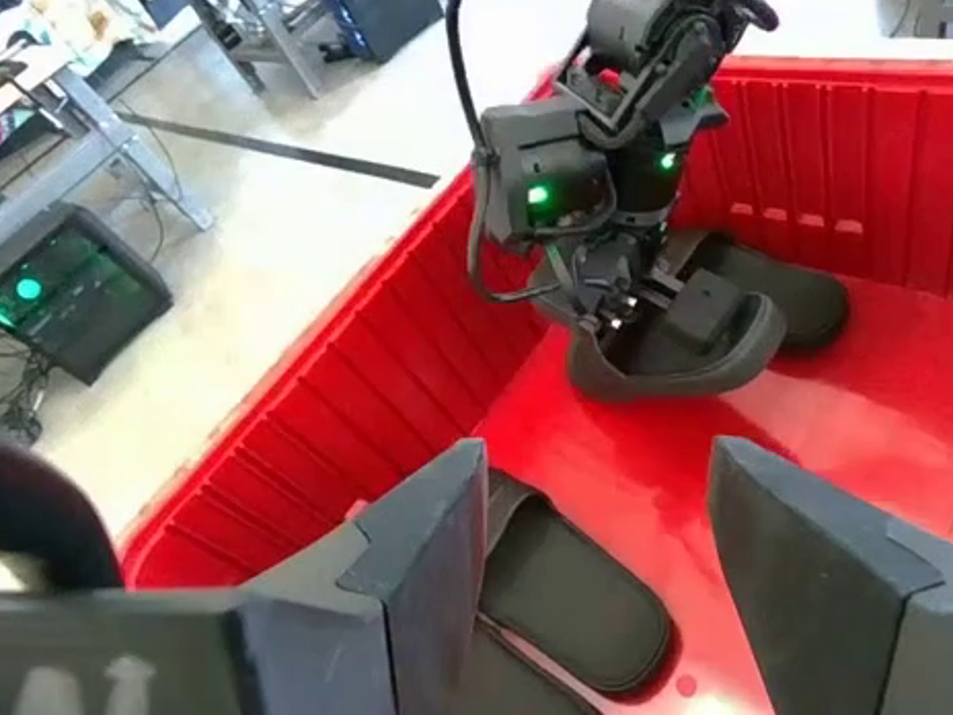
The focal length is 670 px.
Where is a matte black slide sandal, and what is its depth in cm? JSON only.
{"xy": [565, 598], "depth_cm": 48.6}
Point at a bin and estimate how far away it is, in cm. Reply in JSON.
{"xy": [939, 179], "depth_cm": 46.8}
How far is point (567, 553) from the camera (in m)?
0.507
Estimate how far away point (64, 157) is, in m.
2.506
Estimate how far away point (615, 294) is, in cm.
43.1
